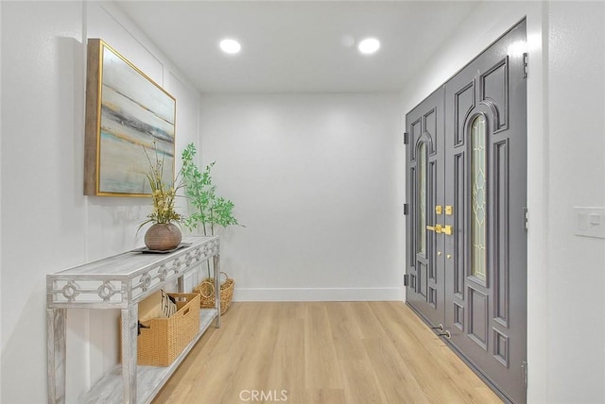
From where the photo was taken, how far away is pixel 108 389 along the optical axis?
5.56 ft

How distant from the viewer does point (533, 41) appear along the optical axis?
4.95ft

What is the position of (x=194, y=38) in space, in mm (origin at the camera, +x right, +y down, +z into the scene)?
(-821, -1244, 2338)

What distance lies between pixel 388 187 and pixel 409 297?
4.04ft

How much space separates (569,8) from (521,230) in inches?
40.4

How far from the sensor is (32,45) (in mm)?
1365

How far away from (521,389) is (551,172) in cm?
114

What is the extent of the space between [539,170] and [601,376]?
0.88 metres

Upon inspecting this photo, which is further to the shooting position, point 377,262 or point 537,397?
point 377,262

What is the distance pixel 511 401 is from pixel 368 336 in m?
1.08

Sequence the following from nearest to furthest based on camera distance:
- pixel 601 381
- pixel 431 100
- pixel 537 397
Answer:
pixel 601 381
pixel 537 397
pixel 431 100

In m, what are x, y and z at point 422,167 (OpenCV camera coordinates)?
(1.16, -0.34, 2.99)

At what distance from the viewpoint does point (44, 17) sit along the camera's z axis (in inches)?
56.3

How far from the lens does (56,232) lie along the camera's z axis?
149 cm

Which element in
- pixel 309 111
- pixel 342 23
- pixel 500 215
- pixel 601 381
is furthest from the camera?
pixel 309 111

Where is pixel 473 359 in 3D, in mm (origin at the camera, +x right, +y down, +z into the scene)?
(1151, 1062, 2080)

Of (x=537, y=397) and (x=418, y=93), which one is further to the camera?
(x=418, y=93)

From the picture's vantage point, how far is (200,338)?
8.57ft

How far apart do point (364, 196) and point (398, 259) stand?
813mm

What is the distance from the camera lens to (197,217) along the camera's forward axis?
9.71ft

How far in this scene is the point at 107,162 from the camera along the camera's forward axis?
1.75m

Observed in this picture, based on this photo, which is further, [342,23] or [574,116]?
[342,23]

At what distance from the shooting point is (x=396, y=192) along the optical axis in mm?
3531
